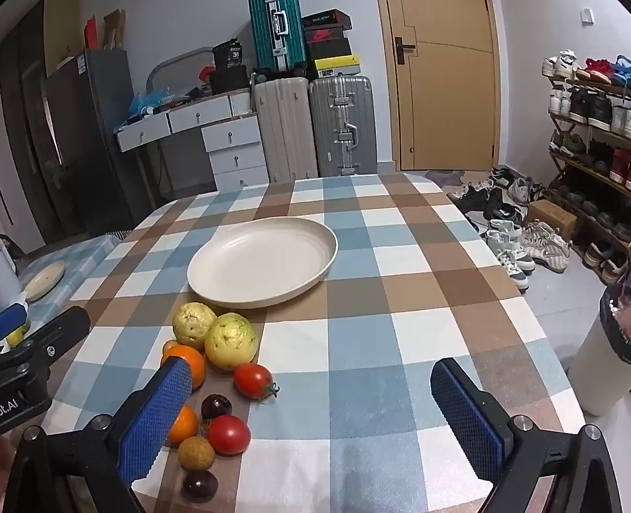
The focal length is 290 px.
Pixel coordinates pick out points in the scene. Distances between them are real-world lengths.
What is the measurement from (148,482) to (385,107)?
2.332 meters

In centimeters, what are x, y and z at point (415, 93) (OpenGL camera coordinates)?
(76.3, 126.2, -188.3)

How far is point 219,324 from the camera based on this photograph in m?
0.233

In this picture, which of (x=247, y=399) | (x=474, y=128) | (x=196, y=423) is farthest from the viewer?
(x=474, y=128)

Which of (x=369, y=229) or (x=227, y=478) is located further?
(x=369, y=229)

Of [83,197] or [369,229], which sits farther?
[83,197]

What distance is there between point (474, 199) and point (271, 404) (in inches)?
63.60

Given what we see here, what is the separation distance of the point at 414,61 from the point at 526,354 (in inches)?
88.82

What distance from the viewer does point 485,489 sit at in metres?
0.125

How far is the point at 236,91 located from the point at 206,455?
1746 millimetres

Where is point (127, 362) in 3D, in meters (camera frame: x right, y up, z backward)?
(-0.207, -0.112, -0.254)

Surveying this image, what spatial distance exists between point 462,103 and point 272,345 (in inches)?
96.31

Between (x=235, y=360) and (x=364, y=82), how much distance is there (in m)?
1.611

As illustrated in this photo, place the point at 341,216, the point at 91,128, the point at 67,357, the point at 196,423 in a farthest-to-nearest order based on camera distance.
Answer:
the point at 91,128
the point at 341,216
the point at 67,357
the point at 196,423

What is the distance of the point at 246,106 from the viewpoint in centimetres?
151.1

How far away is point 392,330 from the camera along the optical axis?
26.9 cm

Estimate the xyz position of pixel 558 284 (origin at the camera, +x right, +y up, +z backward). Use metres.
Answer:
(1.062, -0.095, -0.932)

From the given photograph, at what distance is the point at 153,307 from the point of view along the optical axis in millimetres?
334

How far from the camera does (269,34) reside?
1.271 m

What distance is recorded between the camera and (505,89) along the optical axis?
1.758 metres

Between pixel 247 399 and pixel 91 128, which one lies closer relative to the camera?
pixel 247 399

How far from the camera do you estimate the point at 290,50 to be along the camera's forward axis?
134.3 cm

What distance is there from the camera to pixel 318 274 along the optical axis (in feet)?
1.018
